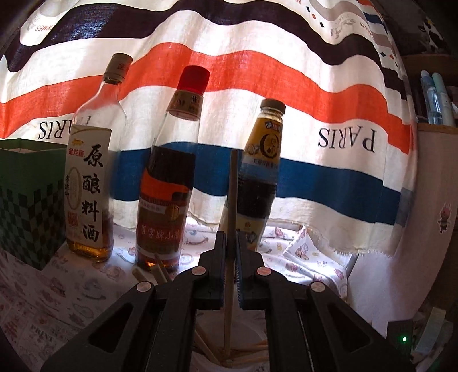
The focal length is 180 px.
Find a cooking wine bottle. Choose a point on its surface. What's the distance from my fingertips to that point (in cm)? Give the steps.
Where the fingertips would meet: pixel (227, 236), depth ≈ 13.1 cm
Cooking wine bottle: pixel (167, 178), depth ≈ 17.8 cm
Ahead = object depth - fingertip depth = 17.8 - 13.1 = 4.7 cm
Right of the fingertips ≈ -6.3 cm
Down from the fingertips ≈ -4.8 cm
Straight-line distance = √(ahead² + right² + down²) = √(4.7² + (-6.3)² + (-4.8)²) = 9.2 cm
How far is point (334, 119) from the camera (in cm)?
24.4
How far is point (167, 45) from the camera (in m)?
0.154
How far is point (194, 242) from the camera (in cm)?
28.5
